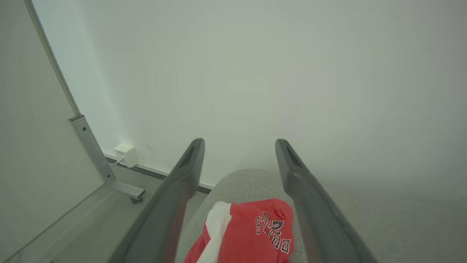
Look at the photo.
<question>Let's figure out how wide the white wall plug is.</question>
<answer>8.9 centimetres</answer>
<question>How far is the white wall plug located from the garment?</question>
<answer>74.3 centimetres</answer>
<question>How far is the garment from where the picture was taken?</question>
<answer>21.2 centimetres</answer>
